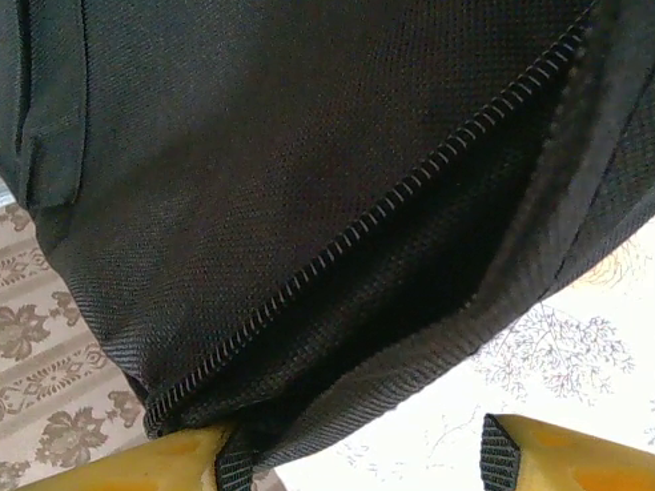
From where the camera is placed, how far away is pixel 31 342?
2.052 ft

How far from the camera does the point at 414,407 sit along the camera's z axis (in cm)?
29.4

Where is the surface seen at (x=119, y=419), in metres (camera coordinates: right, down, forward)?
(-0.245, 0.205, 0.625)

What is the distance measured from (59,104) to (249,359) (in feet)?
0.49

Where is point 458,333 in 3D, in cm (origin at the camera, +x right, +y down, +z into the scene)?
(1.9, 1.3, 7.5)

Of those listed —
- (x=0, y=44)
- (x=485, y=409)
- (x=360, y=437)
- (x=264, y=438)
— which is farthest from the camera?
(x=360, y=437)

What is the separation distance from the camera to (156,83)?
17.0 cm

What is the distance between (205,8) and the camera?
0.15 m

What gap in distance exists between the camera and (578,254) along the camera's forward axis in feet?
0.24

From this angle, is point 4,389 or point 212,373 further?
point 4,389

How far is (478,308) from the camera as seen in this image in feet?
0.24

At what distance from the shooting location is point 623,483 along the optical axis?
6.8 cm

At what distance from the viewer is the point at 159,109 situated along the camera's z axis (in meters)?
0.17

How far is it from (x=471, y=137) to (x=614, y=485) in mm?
56

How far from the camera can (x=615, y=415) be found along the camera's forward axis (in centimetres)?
18.5

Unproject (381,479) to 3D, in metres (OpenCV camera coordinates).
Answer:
(0.039, 0.169, 0.372)

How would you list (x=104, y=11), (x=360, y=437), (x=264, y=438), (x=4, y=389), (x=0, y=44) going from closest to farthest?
(x=264, y=438) < (x=104, y=11) < (x=0, y=44) < (x=360, y=437) < (x=4, y=389)

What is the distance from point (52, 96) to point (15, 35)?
2.2cm

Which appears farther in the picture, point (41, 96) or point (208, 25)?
point (41, 96)

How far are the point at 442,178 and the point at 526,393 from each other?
164mm

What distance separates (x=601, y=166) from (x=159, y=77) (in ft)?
0.47

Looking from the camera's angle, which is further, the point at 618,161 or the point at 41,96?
the point at 41,96

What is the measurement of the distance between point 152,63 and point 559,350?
6.97 inches
